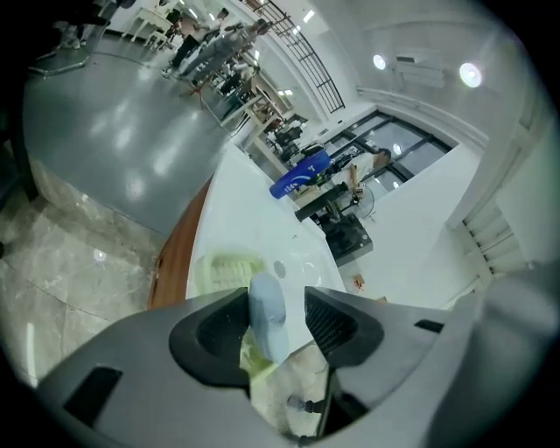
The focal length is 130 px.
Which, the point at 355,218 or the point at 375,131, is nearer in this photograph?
the point at 355,218

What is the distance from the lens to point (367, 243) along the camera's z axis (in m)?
1.639

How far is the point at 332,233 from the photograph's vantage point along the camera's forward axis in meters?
2.003

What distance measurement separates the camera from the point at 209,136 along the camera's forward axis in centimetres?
142.6

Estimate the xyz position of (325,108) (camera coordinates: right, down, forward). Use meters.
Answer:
(1.865, -4.702, 4.260)

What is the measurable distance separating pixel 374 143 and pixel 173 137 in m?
5.121

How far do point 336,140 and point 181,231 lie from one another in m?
5.780

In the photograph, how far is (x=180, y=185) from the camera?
0.910 m

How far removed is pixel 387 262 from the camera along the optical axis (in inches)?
75.87

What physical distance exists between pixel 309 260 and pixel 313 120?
22.489 feet

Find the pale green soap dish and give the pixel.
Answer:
(223, 272)

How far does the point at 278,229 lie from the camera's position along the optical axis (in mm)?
319

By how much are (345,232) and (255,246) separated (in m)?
1.953

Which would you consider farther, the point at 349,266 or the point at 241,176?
the point at 349,266

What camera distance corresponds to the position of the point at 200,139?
1274mm

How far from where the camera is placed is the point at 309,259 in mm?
407

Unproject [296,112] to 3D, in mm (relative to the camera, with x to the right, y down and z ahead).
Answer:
(776, -5182, 5077)

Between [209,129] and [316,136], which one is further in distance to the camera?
[316,136]
